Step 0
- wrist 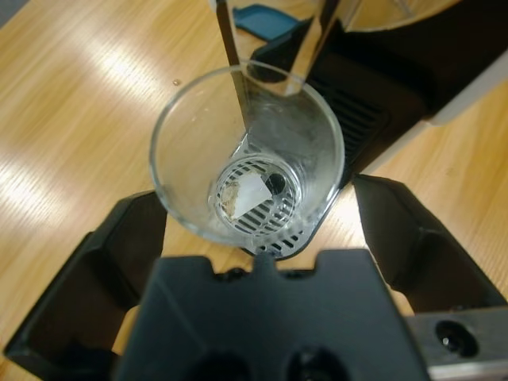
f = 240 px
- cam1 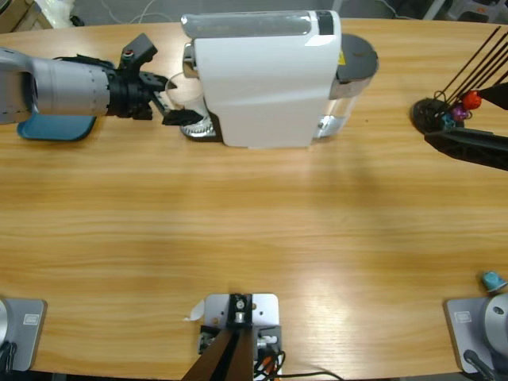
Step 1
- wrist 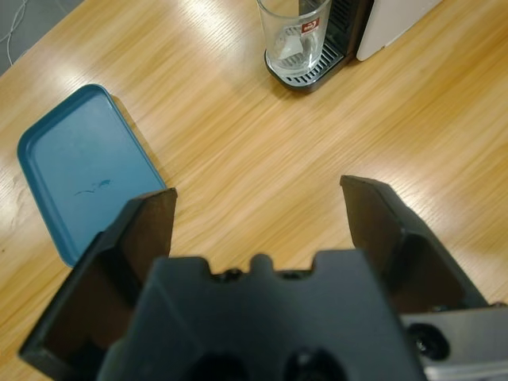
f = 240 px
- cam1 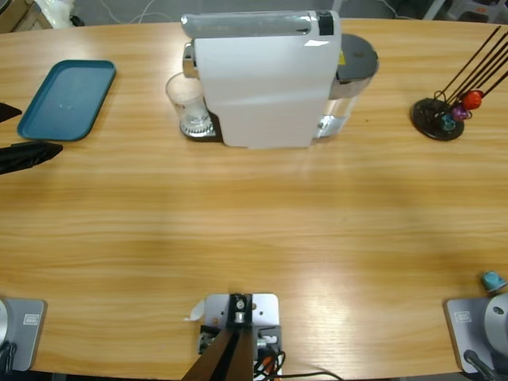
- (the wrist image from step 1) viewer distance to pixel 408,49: 0.303 meters.
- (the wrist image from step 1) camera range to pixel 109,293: 0.074 meters.
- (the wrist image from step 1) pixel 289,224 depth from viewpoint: 0.293 meters.
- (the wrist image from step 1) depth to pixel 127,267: 0.079 meters.
